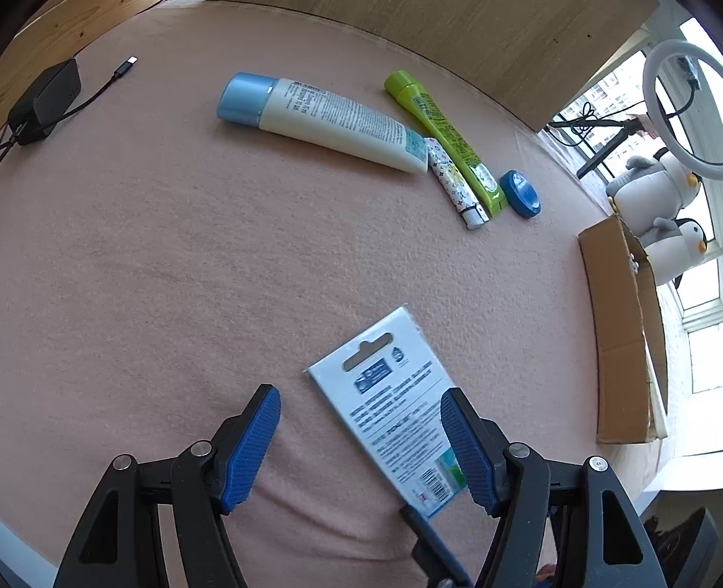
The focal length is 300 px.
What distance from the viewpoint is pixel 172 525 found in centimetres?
8.0

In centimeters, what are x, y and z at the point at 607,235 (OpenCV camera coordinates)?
(28.1, -7.2, 24.5)

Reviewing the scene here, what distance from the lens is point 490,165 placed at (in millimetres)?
249

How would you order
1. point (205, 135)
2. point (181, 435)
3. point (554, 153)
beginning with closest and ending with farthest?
point (181, 435), point (205, 135), point (554, 153)

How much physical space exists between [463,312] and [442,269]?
30mm

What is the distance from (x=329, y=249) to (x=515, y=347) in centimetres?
14.3

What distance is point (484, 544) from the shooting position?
13.1 centimetres

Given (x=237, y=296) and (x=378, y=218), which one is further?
(x=378, y=218)

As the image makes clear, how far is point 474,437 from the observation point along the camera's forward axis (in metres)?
0.079

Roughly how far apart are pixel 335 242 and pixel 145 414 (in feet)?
0.416

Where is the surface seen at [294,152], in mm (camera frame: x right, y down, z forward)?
(-41, -88, 164)

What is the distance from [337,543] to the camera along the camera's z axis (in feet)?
0.343

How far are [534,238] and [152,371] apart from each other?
301 mm

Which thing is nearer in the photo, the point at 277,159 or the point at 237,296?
the point at 237,296

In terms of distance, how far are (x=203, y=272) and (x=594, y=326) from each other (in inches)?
14.21

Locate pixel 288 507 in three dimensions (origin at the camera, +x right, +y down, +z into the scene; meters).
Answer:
(-0.033, 0.095, 0.104)

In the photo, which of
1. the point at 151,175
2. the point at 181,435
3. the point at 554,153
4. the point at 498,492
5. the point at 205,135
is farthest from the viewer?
the point at 554,153

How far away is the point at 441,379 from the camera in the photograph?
0.504 ft

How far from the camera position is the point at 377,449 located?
5.07 inches

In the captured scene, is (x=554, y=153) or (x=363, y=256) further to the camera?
(x=554, y=153)

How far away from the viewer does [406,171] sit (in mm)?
187

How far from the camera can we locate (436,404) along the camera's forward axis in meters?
0.148

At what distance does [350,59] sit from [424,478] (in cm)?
35.4
